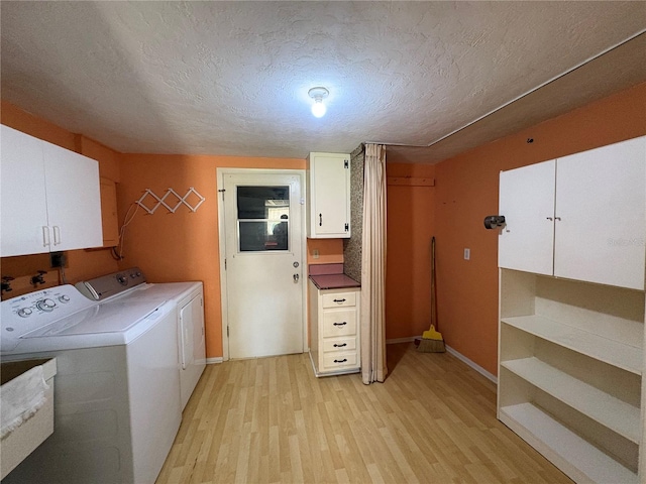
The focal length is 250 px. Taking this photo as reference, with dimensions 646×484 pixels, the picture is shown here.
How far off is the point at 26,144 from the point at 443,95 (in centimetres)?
231

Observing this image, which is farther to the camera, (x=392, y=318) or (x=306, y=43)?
(x=392, y=318)

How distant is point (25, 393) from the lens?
1.04 meters

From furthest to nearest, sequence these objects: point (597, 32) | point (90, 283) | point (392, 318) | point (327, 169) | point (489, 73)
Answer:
point (392, 318) → point (327, 169) → point (90, 283) → point (489, 73) → point (597, 32)

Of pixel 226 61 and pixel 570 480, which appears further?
pixel 570 480

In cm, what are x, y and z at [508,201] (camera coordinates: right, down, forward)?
(133, -29, 180)

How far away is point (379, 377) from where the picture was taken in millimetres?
2438

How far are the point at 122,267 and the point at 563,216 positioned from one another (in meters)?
3.73

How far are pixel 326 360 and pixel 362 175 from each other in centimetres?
187

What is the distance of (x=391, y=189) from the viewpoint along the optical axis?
3146 millimetres

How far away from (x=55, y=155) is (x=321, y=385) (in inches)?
104

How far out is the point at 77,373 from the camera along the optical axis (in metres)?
1.24

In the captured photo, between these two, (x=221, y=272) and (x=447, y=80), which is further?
(x=221, y=272)

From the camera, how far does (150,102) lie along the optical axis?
1.57 meters

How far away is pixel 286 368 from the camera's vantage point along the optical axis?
8.93 feet

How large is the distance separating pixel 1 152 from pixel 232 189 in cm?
173

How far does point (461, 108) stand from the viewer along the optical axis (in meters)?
1.69

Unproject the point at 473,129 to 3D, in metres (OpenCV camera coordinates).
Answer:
(1.25, -0.93, 2.08)

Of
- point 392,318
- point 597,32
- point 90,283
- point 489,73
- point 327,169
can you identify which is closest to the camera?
point 597,32

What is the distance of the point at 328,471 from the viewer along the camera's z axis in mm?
1547

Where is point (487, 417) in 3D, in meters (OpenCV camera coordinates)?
(1.28, 1.38, 1.96)

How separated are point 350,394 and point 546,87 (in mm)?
2643

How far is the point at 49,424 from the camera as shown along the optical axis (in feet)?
3.87
